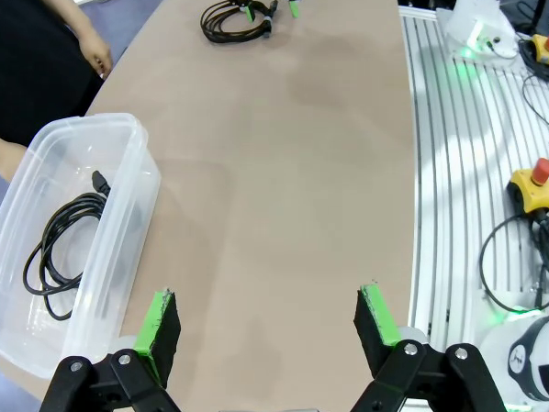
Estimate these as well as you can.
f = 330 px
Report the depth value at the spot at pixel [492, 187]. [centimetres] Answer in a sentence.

Measured from the camera, the spot at pixel [492, 187] is 55.1cm away.

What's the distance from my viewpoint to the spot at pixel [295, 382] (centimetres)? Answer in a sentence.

The spot at pixel [295, 382] is at a depth of 33.0cm.

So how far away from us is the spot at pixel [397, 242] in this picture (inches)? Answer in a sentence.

Looking through the camera, the spot at pixel [397, 242] is about 15.2in away.

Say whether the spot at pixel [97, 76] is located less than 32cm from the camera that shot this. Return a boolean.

false

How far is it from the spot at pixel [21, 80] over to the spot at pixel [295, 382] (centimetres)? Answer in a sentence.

The Euclidean distance from the spot at pixel [21, 80] to the spot at pixel [295, 382] measures 74.7cm.

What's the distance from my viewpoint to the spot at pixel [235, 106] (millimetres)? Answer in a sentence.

The spot at pixel [235, 106] has a depth from the camera of 516mm.

